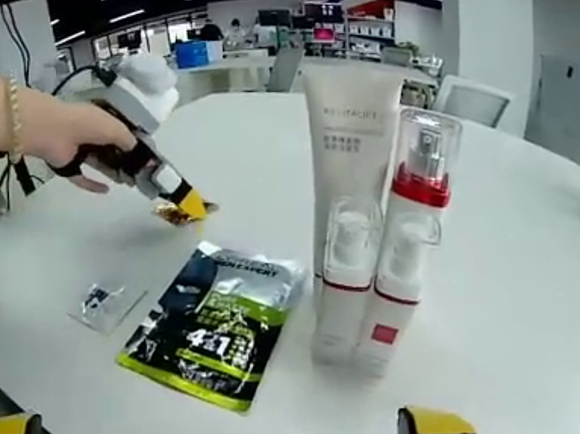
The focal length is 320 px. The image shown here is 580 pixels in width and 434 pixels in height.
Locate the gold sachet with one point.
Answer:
(180, 217)

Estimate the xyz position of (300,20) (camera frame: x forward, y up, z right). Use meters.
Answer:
(4.392, 3.137, 0.345)

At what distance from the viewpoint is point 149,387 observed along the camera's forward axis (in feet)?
0.612

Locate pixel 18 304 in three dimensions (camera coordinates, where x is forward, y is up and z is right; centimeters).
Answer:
(24.4, -8.5, -29.1)

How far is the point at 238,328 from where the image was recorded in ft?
0.768

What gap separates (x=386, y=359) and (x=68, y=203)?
51.4cm

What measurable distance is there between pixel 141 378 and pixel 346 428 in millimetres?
151

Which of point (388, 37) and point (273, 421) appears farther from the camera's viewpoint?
point (388, 37)

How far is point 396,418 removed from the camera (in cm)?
17.6

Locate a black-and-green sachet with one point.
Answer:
[215,324]

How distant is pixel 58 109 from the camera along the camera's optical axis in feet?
0.692

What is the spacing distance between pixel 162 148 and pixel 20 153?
0.440m

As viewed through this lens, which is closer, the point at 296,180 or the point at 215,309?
the point at 215,309

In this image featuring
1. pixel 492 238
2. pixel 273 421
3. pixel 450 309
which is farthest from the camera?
pixel 492 238

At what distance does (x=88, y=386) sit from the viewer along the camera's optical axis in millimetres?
179

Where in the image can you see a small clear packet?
(102, 304)

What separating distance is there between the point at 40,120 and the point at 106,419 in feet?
0.810

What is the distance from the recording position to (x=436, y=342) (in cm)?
23.0

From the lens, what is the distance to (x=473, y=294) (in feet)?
0.911

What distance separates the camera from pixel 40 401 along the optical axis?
0.519 ft

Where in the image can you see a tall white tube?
(350, 124)
